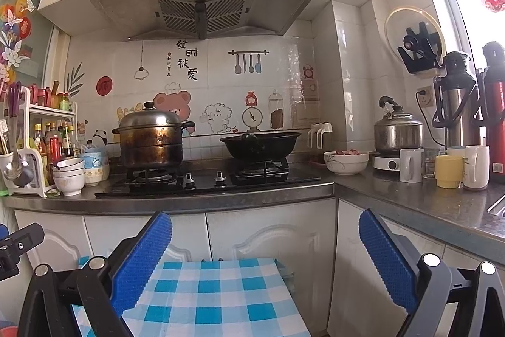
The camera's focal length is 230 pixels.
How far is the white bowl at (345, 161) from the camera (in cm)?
81.8
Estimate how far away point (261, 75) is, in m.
1.178
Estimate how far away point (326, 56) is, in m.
1.108
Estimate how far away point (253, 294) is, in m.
0.474
